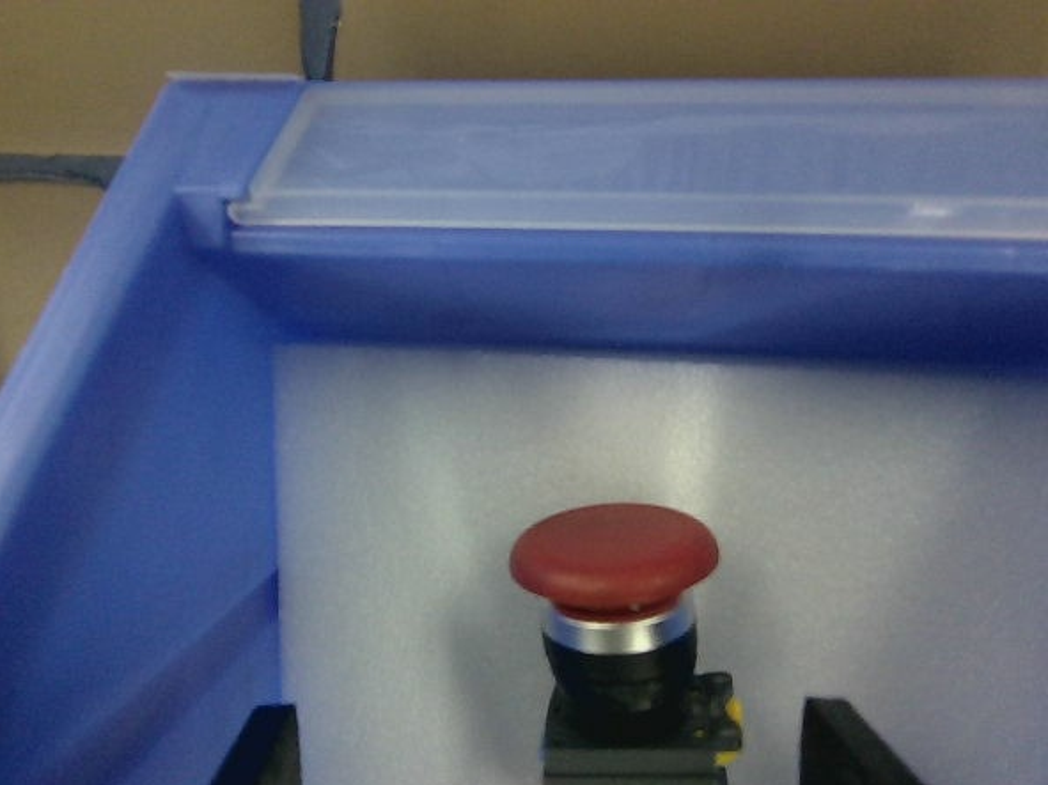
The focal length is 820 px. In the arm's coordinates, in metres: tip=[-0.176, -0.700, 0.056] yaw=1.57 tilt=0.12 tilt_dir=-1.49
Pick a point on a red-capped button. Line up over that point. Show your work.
Red-capped button: at (619, 559)
Where the gripper would land: (548, 687)
Gap right in the picture ≈ 0.015 m
Gap up in the picture ≈ 0.029 m
Picture right, in the arm's axes = (cos(yaw), sin(yaw)) = (cos(1.57), sin(1.57)) = (0.001, 1.000)
Picture up, in the arm's axes = (-sin(yaw), cos(yaw)) = (-1.000, 0.001)
Move = gap right × picture right + gap up × picture up = 0.015 × (0.001, 1.000) + 0.029 × (-1.000, 0.001) = (-0.029, 0.015) m
Target = tip + move = (-0.176, -0.700) + (-0.029, 0.015) = (-0.205, -0.685) m
Distance to move = √((-0.029)² + 0.015²) = 0.033 m
Lined up before the move (within 0.02 m)? 0.033 ≥ 0.02, so no
